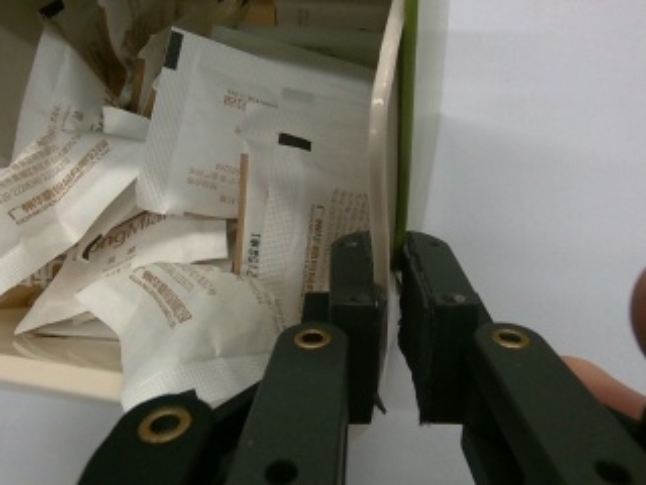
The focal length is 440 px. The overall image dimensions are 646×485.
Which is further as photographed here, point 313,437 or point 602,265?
point 602,265

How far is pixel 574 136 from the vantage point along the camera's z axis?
0.699ft

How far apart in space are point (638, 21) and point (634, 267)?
19.7 centimetres

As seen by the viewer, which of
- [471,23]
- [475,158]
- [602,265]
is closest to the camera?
[602,265]

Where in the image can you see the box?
(390, 152)

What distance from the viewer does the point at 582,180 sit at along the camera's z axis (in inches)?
7.66

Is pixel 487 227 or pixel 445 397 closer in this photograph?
pixel 445 397

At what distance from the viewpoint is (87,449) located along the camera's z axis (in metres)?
0.159

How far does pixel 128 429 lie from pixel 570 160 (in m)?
0.215

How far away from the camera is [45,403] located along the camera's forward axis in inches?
6.78

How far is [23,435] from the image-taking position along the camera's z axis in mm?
166

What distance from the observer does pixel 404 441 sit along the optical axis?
141 mm

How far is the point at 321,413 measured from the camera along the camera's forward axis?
0.055 metres

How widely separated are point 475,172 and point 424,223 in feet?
0.132

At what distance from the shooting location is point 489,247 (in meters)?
0.181

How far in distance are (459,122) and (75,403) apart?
0.217 metres

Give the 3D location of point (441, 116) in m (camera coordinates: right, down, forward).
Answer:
(0.065, -0.069, 0.236)

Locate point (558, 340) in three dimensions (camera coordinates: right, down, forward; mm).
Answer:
(85, 35, 153)
